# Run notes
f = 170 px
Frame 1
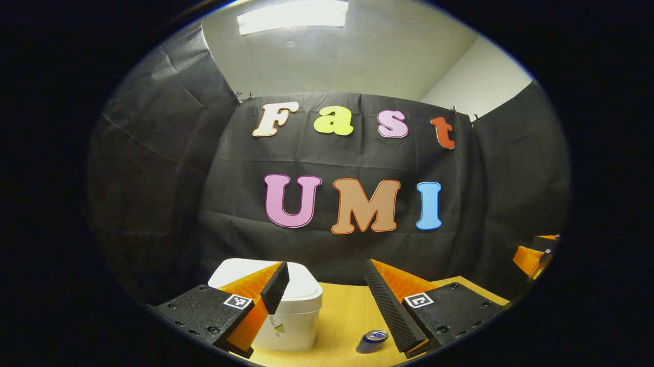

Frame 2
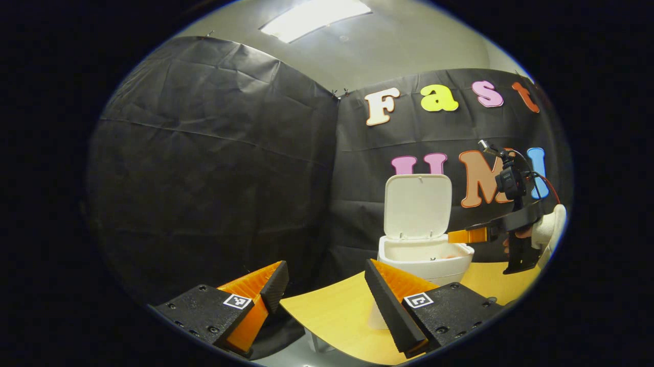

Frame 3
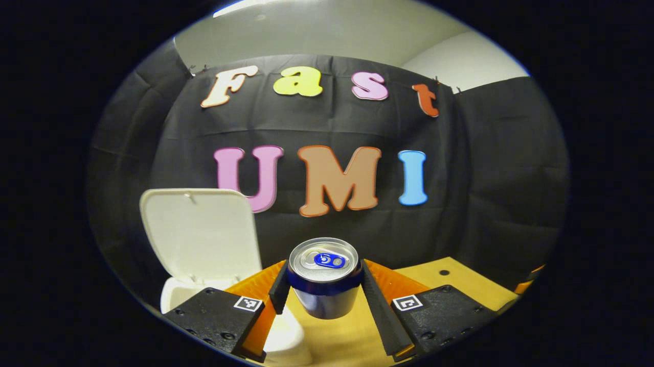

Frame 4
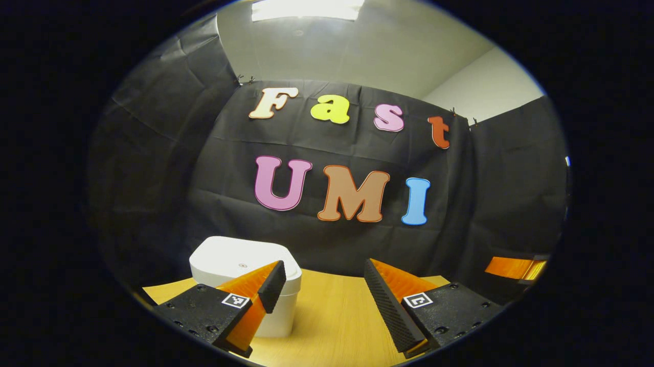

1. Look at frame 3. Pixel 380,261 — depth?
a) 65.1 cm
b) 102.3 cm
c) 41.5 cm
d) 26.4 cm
a) 65.1 cm
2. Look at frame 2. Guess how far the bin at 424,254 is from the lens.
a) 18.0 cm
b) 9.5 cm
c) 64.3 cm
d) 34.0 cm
d) 34.0 cm
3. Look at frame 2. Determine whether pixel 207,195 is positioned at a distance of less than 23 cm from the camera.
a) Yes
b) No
b) No
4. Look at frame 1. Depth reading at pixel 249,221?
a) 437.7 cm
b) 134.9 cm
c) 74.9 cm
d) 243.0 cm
c) 74.9 cm
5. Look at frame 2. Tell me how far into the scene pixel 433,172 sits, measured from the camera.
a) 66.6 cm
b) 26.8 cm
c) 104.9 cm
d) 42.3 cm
a) 66.6 cm
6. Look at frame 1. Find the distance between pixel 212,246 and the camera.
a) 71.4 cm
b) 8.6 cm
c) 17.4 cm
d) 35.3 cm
a) 71.4 cm
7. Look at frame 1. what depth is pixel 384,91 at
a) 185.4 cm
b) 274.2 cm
a) 185.4 cm
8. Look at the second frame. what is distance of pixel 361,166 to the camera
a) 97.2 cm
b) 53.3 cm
a) 97.2 cm
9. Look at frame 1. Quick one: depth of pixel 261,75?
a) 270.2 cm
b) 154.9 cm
b) 154.9 cm
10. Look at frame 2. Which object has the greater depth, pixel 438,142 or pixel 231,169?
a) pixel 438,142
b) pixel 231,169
a) pixel 438,142
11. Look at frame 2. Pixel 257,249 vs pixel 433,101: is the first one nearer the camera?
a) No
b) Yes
b) Yes
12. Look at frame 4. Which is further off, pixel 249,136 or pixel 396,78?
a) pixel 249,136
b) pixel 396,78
b) pixel 396,78
